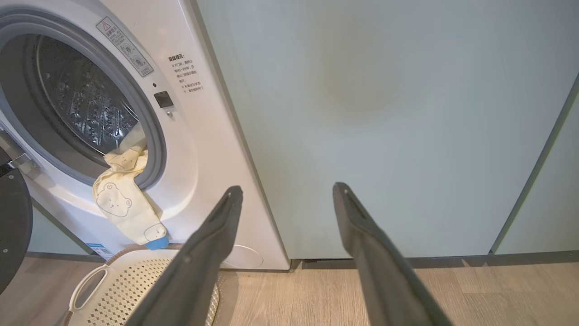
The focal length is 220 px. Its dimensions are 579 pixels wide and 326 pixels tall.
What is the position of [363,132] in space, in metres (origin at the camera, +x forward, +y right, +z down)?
(0.302, 0.102, -0.042)

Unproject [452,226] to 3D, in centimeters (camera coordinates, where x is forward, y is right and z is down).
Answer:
(39.4, 29.9, 11.6)

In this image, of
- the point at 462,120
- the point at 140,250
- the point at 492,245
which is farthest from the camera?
the point at 140,250

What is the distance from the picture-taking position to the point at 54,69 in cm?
43.5

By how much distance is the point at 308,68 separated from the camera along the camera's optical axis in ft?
0.853

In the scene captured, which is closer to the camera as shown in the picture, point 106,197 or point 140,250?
point 106,197

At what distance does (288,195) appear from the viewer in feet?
1.273

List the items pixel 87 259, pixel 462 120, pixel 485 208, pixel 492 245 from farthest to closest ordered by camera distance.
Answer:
pixel 87 259 > pixel 492 245 > pixel 485 208 > pixel 462 120

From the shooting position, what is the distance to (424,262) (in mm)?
520

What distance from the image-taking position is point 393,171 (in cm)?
33.5

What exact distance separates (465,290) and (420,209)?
261 mm

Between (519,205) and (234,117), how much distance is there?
1.567 feet

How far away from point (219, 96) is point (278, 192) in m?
0.184

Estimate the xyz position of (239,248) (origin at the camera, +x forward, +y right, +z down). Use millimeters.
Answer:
(511, -113, 199)

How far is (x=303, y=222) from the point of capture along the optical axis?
42.8cm

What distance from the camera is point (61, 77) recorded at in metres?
0.465

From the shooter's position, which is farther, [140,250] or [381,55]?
[140,250]

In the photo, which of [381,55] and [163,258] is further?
[163,258]

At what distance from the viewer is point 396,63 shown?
246mm

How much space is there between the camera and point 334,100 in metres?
0.280

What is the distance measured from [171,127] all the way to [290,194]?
0.735 ft

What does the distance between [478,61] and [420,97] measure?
6.7 cm

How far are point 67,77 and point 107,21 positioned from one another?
0.341m
